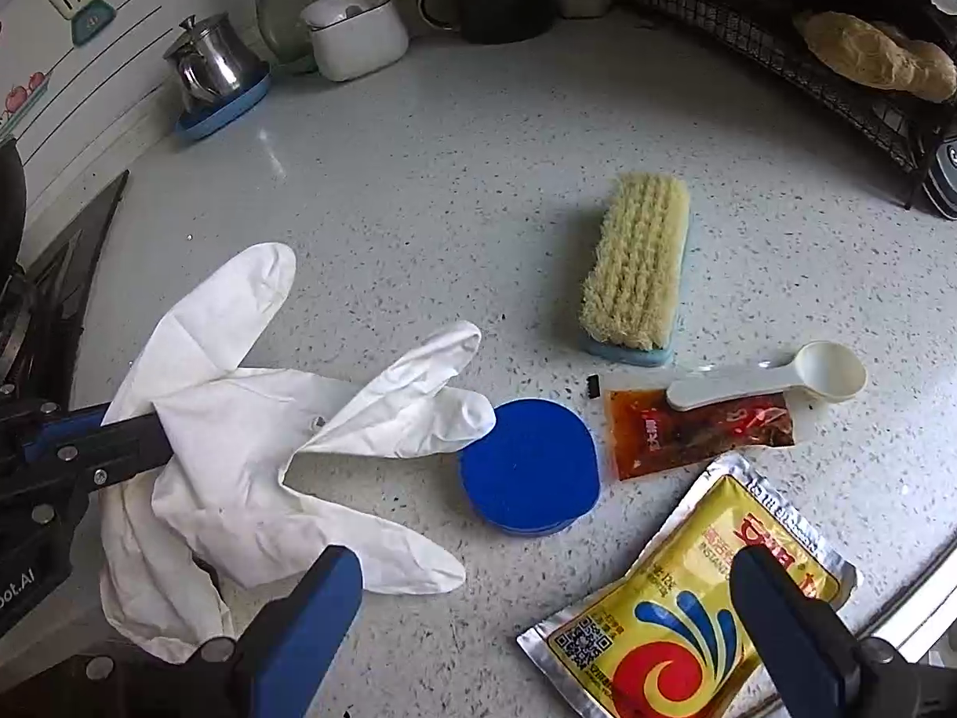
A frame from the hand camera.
object width the blue round lid:
4.5 centimetres.
required jaw opening for the scrub brush:
3.4 centimetres.
real distance the blue round lid seen at (529,465) to the white measuring spoon seen at (765,375):
9.4 centimetres.
farthest of the yellow seasoning packet seen at (678,657) and the red sauce packet seen at (694,430):
The red sauce packet.
distance camera to the white measuring spoon:
16.8 centimetres.
